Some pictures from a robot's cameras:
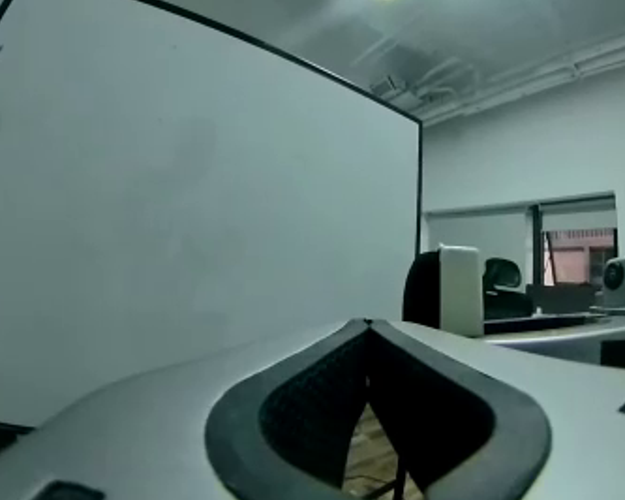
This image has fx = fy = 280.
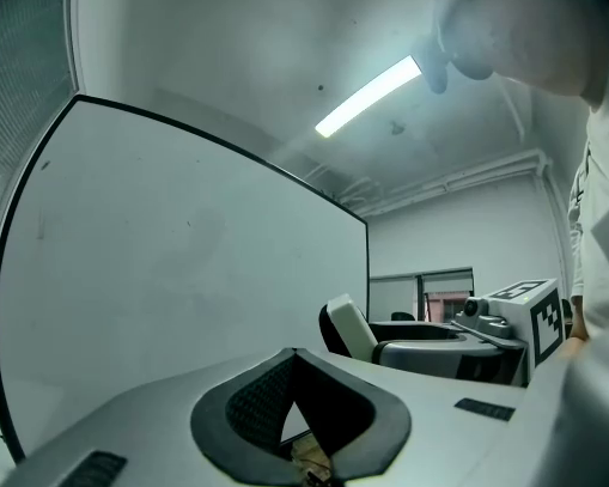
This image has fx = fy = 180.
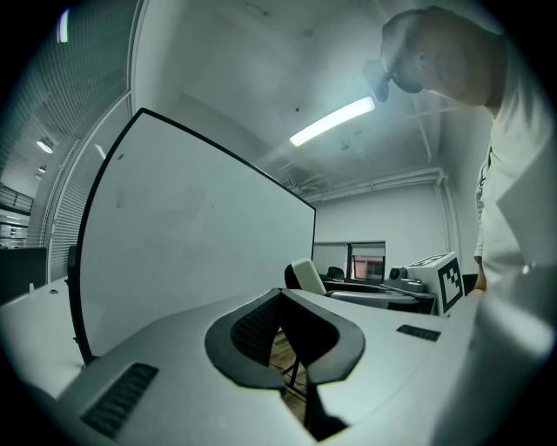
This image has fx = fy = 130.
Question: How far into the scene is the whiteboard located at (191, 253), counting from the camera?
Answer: 40.5 centimetres, roughly.

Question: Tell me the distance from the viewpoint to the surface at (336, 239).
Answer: The camera is 280.3 centimetres from the surface at (336, 239).

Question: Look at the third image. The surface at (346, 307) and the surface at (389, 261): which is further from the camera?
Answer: The surface at (389, 261) is farther.

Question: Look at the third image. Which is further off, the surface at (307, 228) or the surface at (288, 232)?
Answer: The surface at (307, 228), I'd say.

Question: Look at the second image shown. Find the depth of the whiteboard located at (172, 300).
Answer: It's roughly 30.4 centimetres from the lens.

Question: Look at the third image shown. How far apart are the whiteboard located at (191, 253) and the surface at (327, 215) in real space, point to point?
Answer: Close to 307.2 centimetres.

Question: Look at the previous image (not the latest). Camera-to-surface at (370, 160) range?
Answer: Looks like 275.9 centimetres.

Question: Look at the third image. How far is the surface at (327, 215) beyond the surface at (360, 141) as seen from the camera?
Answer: The surface at (327, 215) sits 100.3 centimetres further back.

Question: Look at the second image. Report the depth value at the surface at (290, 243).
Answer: About 55.2 centimetres from the camera.

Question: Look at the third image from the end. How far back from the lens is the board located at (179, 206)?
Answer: It's 53.9 centimetres away.

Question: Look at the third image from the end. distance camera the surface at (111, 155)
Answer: Roughly 46.6 centimetres.

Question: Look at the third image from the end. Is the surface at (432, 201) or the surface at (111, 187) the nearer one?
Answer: The surface at (111, 187) is the nearer one.

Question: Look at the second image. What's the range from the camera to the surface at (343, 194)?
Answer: The depth is 313.1 centimetres.

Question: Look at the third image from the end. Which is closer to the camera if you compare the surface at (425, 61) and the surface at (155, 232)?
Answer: the surface at (155, 232)

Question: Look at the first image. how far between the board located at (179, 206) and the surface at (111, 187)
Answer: It comes to 13.0 centimetres.

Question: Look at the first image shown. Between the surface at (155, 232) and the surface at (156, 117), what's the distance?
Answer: Looks like 22.1 centimetres.

